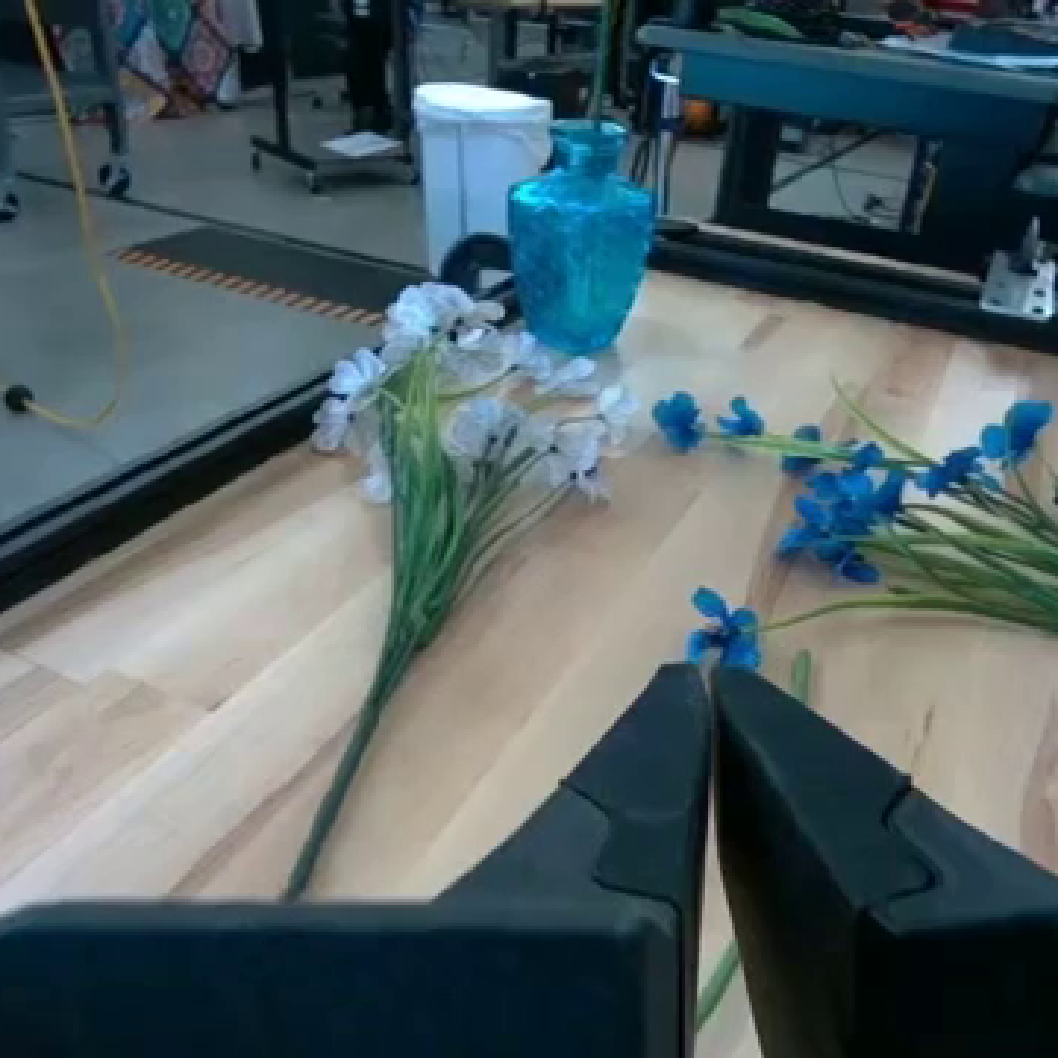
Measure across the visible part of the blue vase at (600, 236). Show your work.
Real span ≈ 8.2 cm
Endpoints: (512, 236), (650, 236)
Span in pixels = 650 − 512 = 138 px
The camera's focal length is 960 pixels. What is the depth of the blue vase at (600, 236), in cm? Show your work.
Distance from the camera = focal length × real span ÷ span in pixels = 960 × 8.2 ÷ 138 = 57.0 cm
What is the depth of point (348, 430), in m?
0.45
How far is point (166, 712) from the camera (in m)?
0.29
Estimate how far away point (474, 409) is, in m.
0.45
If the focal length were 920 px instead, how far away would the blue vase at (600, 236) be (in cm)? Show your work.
Distance from the camera = focal length × real span ÷ span in pixels = 920 × 8.2 ÷ 138 = 54.7 cm
